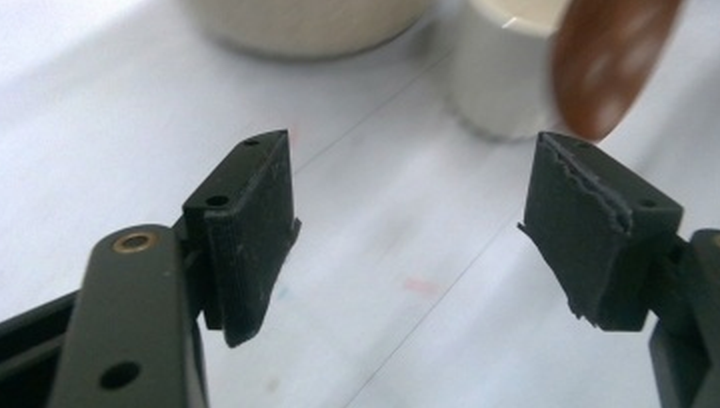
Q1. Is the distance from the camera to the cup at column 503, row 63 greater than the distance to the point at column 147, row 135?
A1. No

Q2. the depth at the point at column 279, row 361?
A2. ~17.1 cm

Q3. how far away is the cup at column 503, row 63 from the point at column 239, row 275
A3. ~14.8 cm

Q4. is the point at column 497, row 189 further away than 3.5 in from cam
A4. Yes

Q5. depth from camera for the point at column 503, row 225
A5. ~19.9 cm

